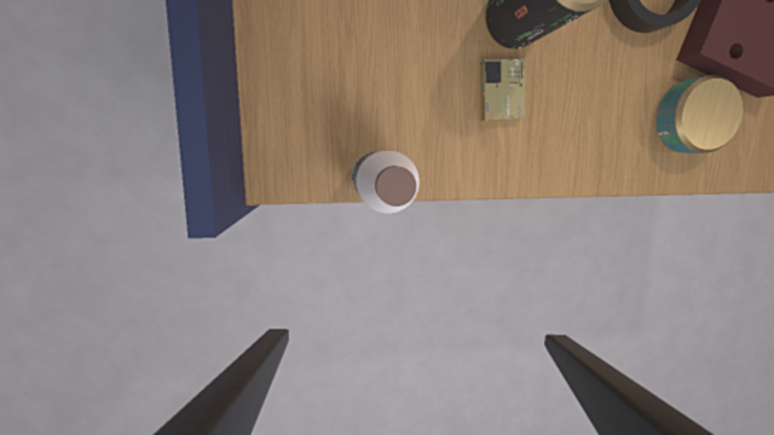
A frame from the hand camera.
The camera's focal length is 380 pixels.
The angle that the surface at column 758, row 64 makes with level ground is 0°.
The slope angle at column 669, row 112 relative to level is 90°.
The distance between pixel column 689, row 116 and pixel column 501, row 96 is 8.4 inches.
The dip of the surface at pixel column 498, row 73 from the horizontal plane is 0°.
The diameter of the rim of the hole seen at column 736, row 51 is 0.7 inches.
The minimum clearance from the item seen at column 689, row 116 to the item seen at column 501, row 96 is 6.6 inches.
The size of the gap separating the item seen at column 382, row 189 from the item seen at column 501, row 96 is 4.2 inches.
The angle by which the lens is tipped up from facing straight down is 13°.
